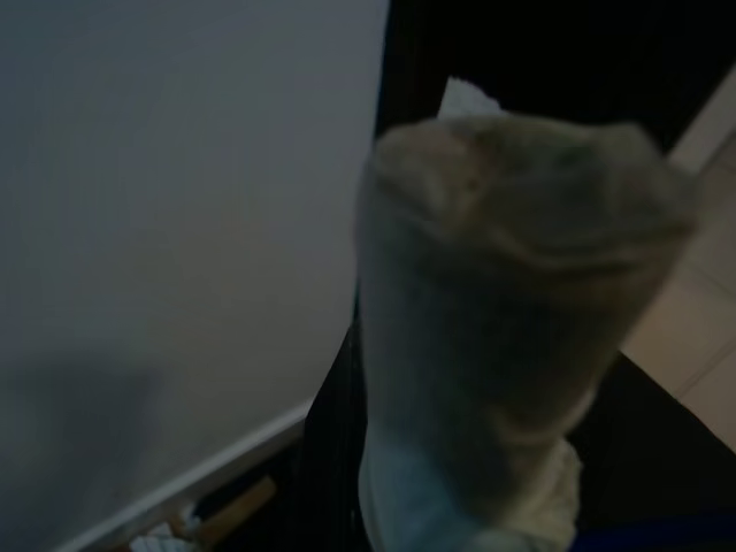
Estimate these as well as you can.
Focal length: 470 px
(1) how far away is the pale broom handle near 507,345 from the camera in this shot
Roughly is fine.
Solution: Approx. 3 in
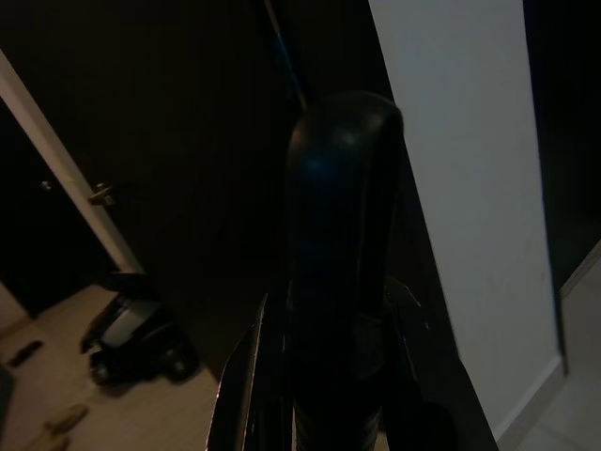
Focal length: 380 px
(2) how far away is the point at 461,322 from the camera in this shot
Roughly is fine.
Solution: Approx. 25 in
